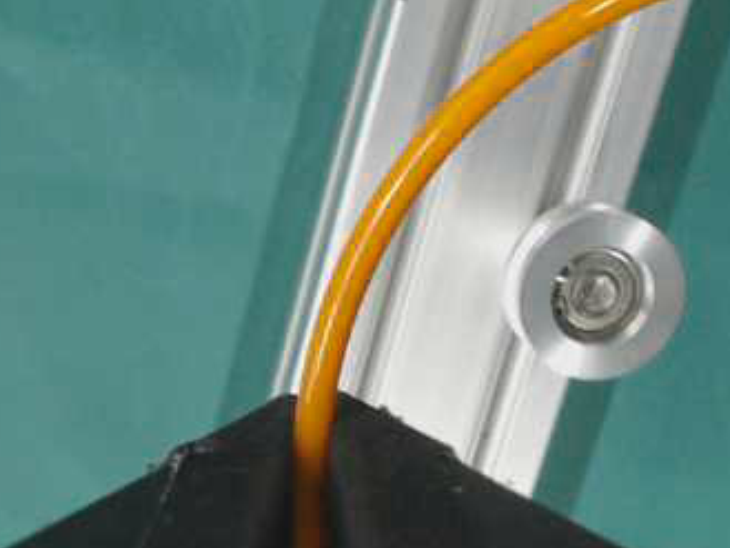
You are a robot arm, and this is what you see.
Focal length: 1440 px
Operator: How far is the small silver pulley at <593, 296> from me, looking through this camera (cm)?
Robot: 26.8 centimetres.
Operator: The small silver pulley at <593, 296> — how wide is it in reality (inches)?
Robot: 1.3 inches.
